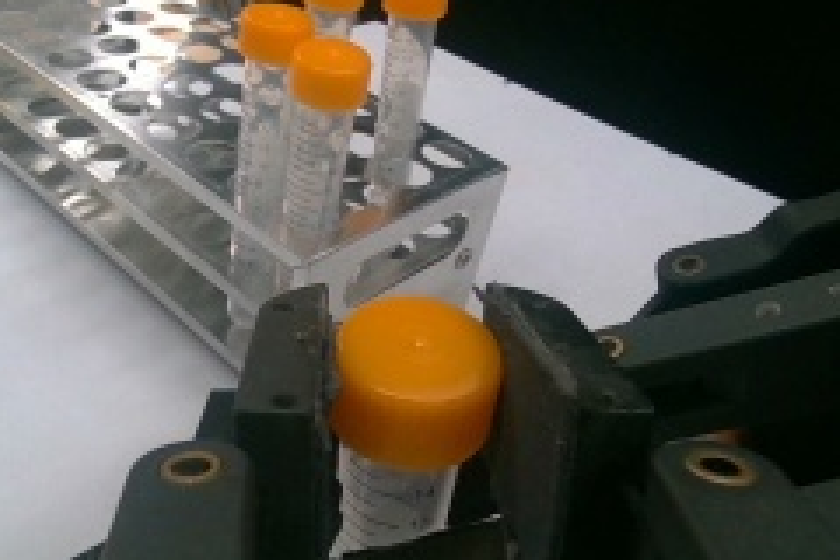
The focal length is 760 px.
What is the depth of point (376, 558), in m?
0.10
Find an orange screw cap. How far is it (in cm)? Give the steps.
Position in the image: (418, 351)
Edges: (412, 467), (421, 299)
Size in the image = sqrt((421 - 412)^2 + (467 - 299)^2) = 168 px
Real size ≈ 2.1 cm
Distance from the camera = focal length * real size / size in the image = 760 * 2.1 / 168 = 9.5 cm
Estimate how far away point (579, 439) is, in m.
0.07
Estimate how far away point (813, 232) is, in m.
0.12
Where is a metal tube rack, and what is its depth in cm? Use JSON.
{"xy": [99, 61], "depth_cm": 30.5}
